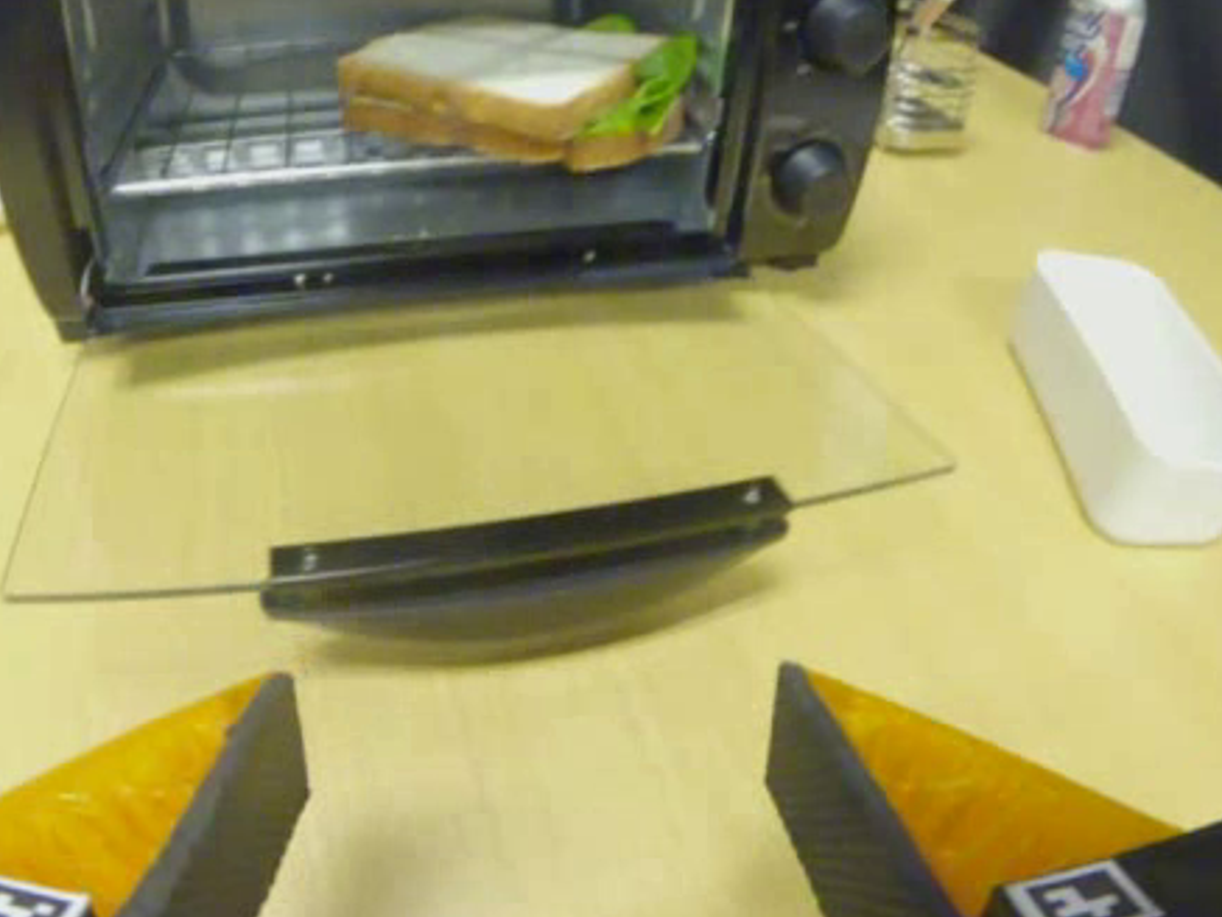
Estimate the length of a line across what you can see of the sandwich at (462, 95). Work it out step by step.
Real size ≈ 14.3 cm
Edges: (339, 95), (686, 95)
Size in the image = 686 - 339 = 347 px
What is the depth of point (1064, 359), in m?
0.33
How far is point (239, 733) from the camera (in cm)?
11.6
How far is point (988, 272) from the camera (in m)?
0.45
